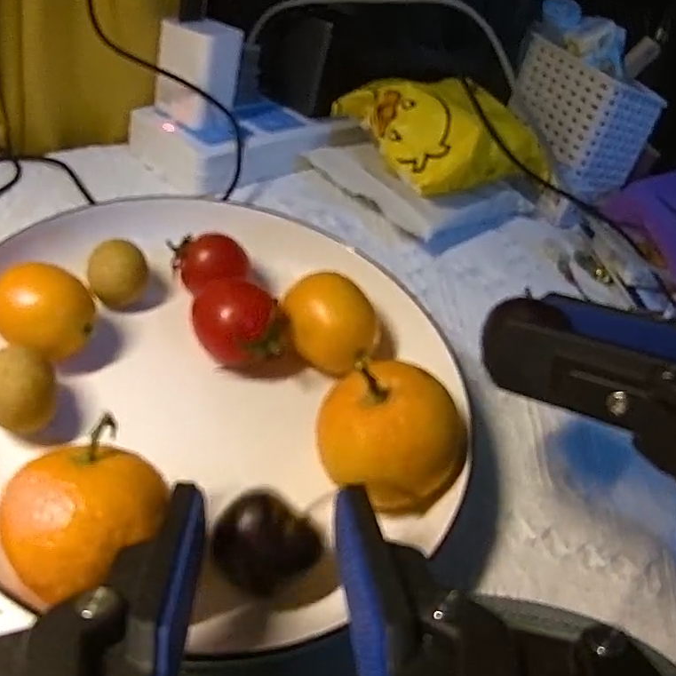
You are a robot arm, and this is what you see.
How far should the jaws open to grab the small red tomato located at (x=236, y=320)? Answer in centimetres.
2.8
I'm wondering how far the small red tomato located at (x=236, y=320) is from the plate located at (x=226, y=432). Answer in centimetres.
3.5
